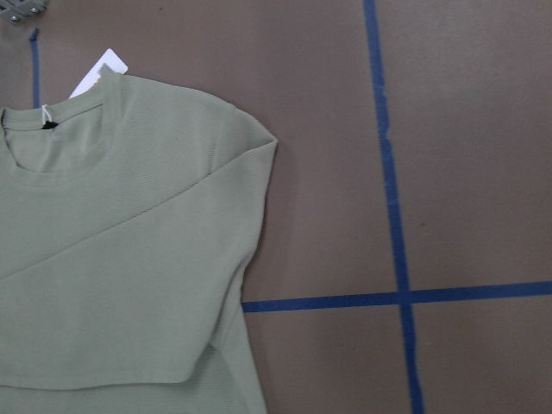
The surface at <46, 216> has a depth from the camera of 18.2 inches.
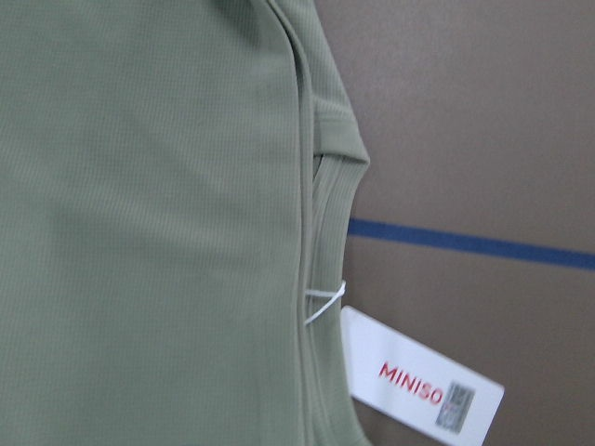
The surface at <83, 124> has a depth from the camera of 9.1 inches.
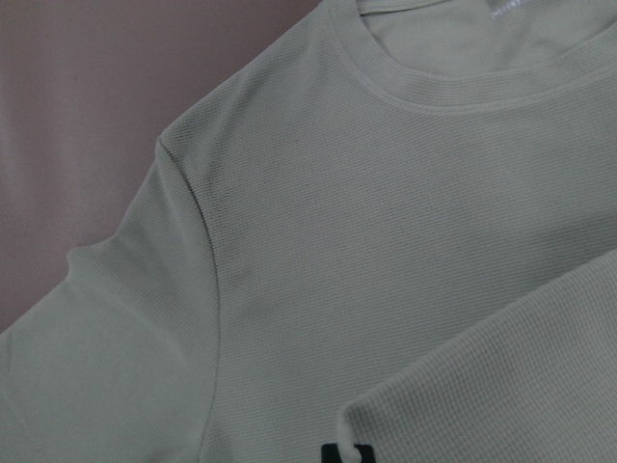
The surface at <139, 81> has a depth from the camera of 13.3 inches.
